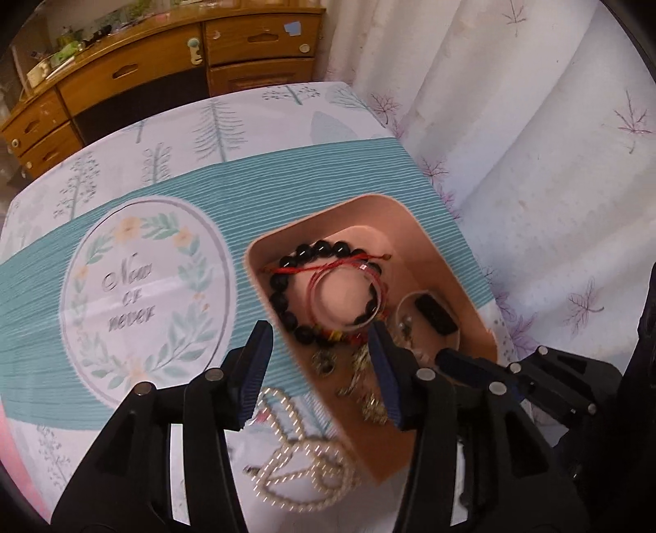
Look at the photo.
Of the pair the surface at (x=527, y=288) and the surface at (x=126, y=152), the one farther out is the surface at (x=527, y=288).
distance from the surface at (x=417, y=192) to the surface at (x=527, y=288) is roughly 25.4 centimetres
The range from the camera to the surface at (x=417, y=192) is 26.4 centimetres.
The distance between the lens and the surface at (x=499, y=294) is 36.3 centimetres.
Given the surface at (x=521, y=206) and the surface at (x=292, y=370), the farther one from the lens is the surface at (x=521, y=206).
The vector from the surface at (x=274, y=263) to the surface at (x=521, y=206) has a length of 31.1 centimetres.
